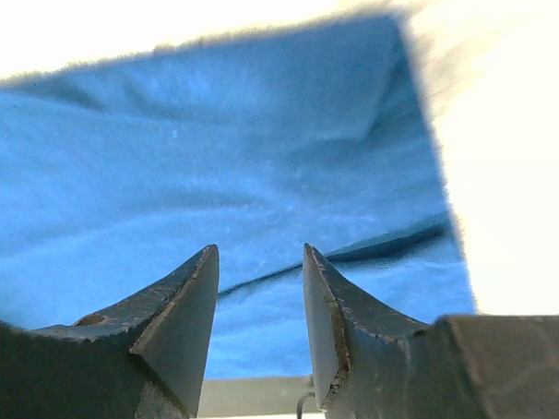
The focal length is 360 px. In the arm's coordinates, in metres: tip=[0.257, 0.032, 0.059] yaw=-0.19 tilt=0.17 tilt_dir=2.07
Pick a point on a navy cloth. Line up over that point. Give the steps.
Navy cloth: at (257, 147)
Where the gripper would land: (273, 179)
Gap right in the image ≈ -0.007 m
Gap up in the image ≈ 0.019 m
Image right, in the arm's axes = (cos(yaw), sin(yaw)) = (cos(-0.19), sin(-0.19)) = (0.982, -0.189)
Image up, in the arm's axes = (-sin(yaw), cos(yaw)) = (0.189, 0.982)
Move = gap right * image right + gap up * image up = -0.007 * (0.982, -0.189) + 0.019 * (0.189, 0.982) = (-0.003, 0.020) m
Target = tip + move = (0.257, 0.032) + (-0.003, 0.020) = (0.254, 0.052) m
Length of the move = sqrt((-0.003)^2 + 0.020^2) = 0.02022 m
Lined up to begin with (within 0.02 m)? 0.02022 >= 0.02, so no
